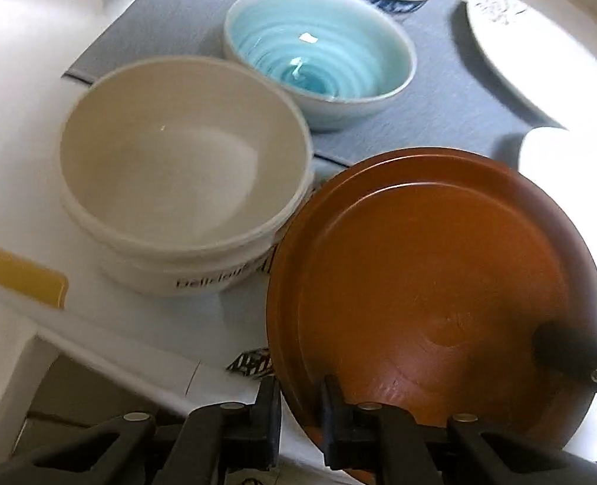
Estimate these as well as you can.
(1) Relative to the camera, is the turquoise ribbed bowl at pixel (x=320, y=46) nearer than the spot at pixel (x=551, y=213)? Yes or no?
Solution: No.
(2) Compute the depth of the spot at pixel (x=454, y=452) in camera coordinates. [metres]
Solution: Around 0.081 metres.
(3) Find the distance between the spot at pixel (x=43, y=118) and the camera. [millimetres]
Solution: Around 241 millimetres.
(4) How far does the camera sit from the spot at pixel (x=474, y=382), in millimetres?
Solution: Around 160 millimetres.
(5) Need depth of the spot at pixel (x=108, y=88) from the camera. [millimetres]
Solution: Around 196 millimetres.
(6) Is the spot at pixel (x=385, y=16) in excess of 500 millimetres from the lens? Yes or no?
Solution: No.
